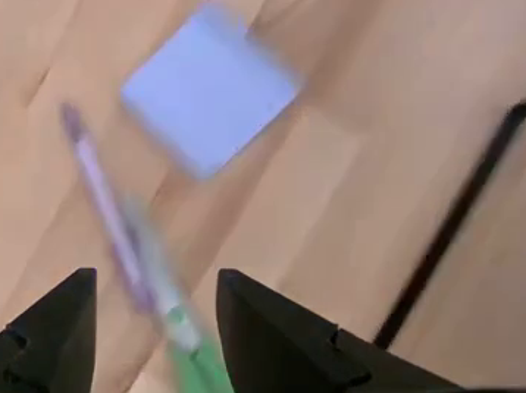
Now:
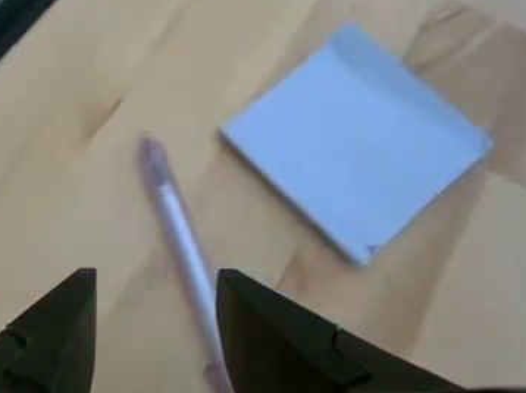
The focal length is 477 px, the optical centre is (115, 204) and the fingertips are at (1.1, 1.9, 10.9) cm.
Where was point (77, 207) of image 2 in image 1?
[24, 155]
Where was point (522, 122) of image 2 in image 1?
[335, 64]
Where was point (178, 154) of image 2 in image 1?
[89, 112]
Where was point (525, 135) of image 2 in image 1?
[335, 75]
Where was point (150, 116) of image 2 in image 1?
[68, 84]
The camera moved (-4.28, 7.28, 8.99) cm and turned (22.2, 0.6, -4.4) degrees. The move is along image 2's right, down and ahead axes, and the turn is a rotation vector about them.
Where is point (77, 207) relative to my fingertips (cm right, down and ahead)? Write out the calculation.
In image 1: (24, 155)
Lens distortion: small
Corrected for the turn = (24, 155) rotated by (-22.2, -0.6, 4.4) degrees = (12, 336)
Shift in y = 336 − 207 = 129 px
Pixels from centre = 336 − 204 = 132 px
Depth = (focal length × move down − pixels from centre × move ahead) ÷ shift = (477 × 7.28 − 132 × 8.99) ÷ 129 = (3472.56 − 1186.68) ÷ 129 = 2285.88 ÷ 129 = 17.7 cm
Right of the camera = (x − centre x) × depth ÷ focal length = (77 − 115) × 17.7 ÷ 477 = -1.4 cm
Down from the camera = (y − centre y) × depth ÷ focal length = (207 − 204) × 17.7 ÷ 477 = 0.1 cm
Offset = (right, down, depth) − fingertips = (-1.4, 0.1, 17.7) − (1.1, 1.9, 10.9) = (-2.5, -1.8, 6.8) cm
Would closing now pinch that exact spot? no
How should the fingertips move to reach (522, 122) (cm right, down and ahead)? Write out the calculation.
In image 1: (335, 64)
Lens distortion: small
Corrected for the turn = (335, 64) rotated by (-22.2, -0.6, 4.4) degrees = (325, 269)
Shift in x = 325 − 522 = -197 px
Pixels from centre = 325 − 115 = 210 px
Depth = (focal length × move right − pixels from centre × move ahead) ÷ shift = (477 × (-4.28) − 210 × 8.99) ÷ (-197) = (-2041.56 − 1887.9) ÷ (-197) = -3929.46 ÷ (-197) = 19.9 cm
Right of the camera ≈ 17.2 cm
Down from the camera ≈ -3.5 cm
Offset = (right, down, depth) − fingertips = (17.2, -3.5, 19.9) − (1.1, 1.9, 10.9) = (16.1, -5.4, 9.0) cm
Would closing now pinch that exact spot? no
